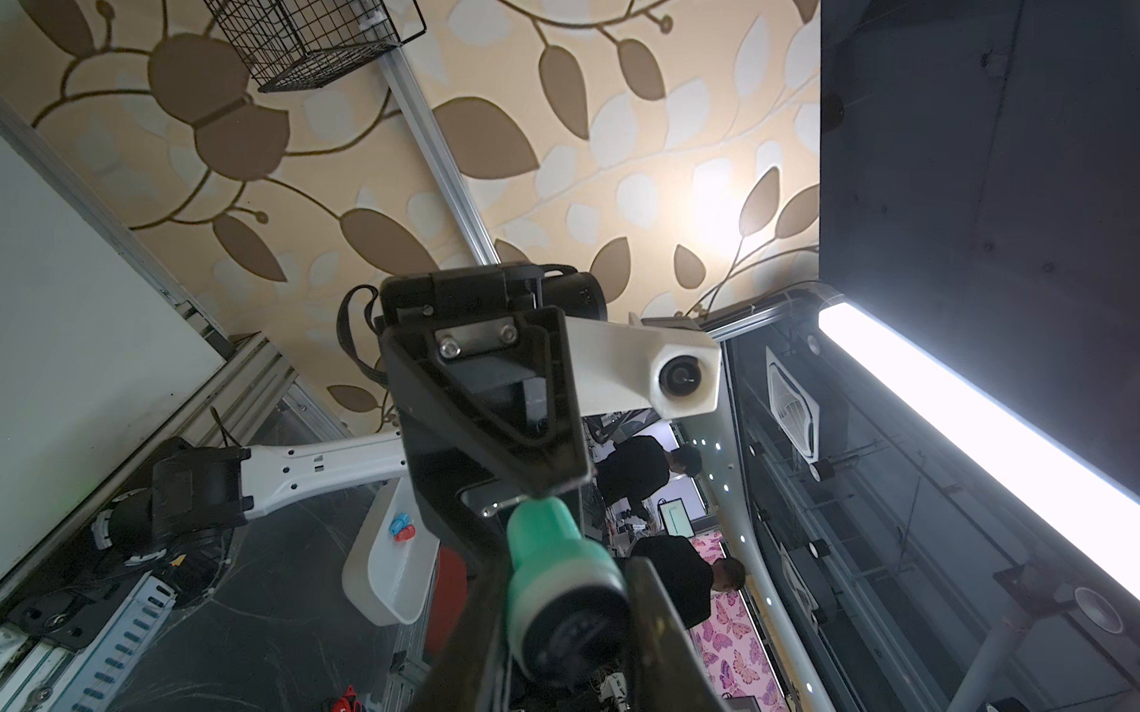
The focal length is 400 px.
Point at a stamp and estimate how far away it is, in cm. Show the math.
Position in the image: (554, 579)
Endpoints: (507, 590), (627, 593)
Apparent size = sqrt((627 - 507)^2 + (593 - 590)^2) = 120 px
True size ≈ 2.2 cm
Depth = focal length * true size / apparent size = 400 * 2.2 / 120 = 7.3 cm
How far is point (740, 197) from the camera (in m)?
0.610
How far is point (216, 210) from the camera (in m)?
0.562
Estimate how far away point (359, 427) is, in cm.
78.7
